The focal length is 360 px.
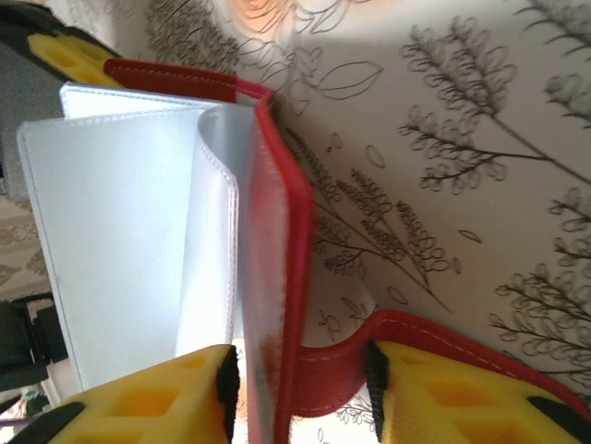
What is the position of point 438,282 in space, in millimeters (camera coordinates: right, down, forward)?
(33, 14, 86)

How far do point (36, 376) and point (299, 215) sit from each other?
445mm

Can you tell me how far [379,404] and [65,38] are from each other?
16.6 cm

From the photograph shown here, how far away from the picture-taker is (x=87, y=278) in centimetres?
11.4

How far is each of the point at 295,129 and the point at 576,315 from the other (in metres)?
0.082

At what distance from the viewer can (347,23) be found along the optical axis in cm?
8.7

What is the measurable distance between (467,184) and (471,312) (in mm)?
29

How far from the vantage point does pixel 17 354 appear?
0.350 metres

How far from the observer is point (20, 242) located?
2.079ft

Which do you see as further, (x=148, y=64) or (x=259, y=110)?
(x=148, y=64)

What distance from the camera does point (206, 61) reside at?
138 mm

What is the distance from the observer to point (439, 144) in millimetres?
77

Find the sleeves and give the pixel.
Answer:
[121, 240]

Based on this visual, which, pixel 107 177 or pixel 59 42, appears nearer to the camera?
pixel 107 177

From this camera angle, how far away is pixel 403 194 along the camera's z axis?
0.087 meters

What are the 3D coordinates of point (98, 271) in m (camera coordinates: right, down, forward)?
(-0.063, 0.016, 0.113)

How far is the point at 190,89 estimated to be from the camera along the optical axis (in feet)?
0.436

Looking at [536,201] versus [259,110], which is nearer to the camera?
[536,201]
